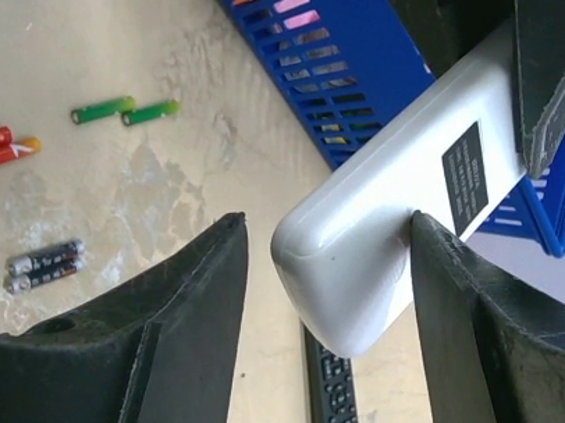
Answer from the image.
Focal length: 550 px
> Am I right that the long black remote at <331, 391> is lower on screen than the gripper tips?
yes
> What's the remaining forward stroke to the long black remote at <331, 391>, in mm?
72 millimetres
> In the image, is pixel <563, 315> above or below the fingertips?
below
